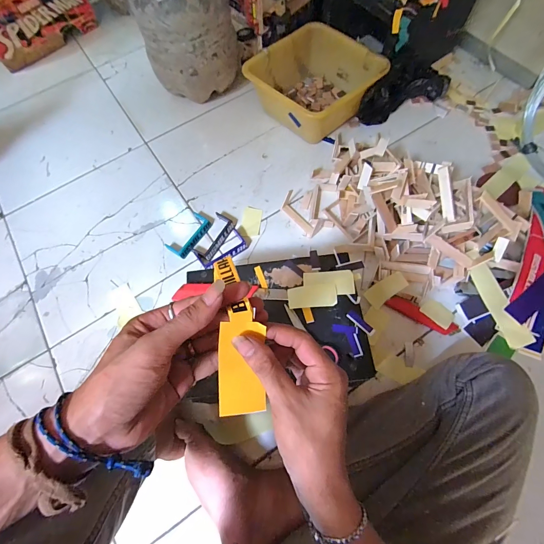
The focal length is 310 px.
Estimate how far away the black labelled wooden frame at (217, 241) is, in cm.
70.8
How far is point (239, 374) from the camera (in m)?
0.258
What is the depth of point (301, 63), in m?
0.740
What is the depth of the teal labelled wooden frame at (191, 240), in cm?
71.7
